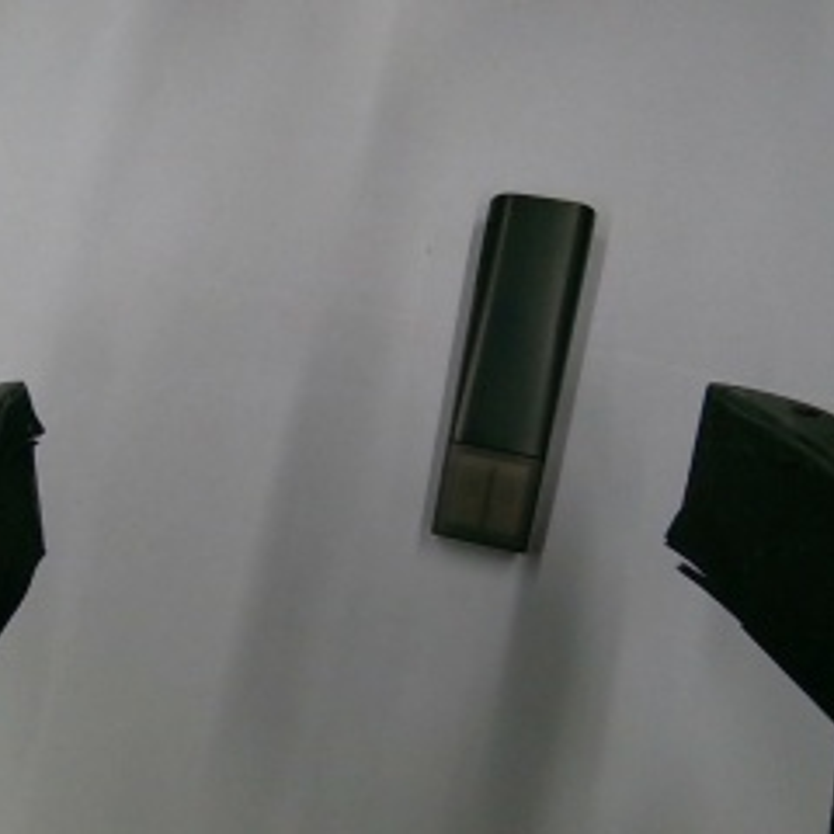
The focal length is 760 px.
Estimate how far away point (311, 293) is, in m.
0.145
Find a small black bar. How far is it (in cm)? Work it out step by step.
Location: (540, 231)
Opposite edges: (480, 544), (544, 199)
Apparent span = √((544 - 480)² + (544 - 199)²) = 351 px
Physical span ≈ 6.1 cm
Distance from the camera = focal length · physical span / apparent span = 760 · 6.1 / 351 = 13.2 cm
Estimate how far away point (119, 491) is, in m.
0.143
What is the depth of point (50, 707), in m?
0.138
